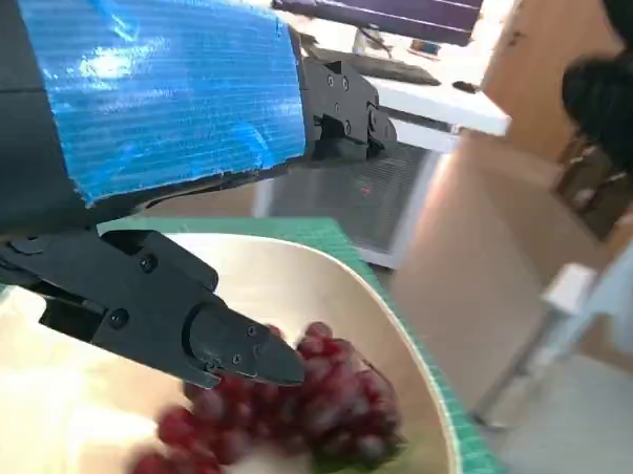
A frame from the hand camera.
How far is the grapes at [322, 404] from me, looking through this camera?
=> 8.4 in
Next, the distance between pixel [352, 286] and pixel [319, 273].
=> 1.1 in
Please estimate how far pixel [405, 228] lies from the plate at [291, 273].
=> 56.9 in
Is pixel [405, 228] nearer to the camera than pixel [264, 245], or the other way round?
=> pixel [264, 245]
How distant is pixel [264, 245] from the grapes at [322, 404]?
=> 5.2 in
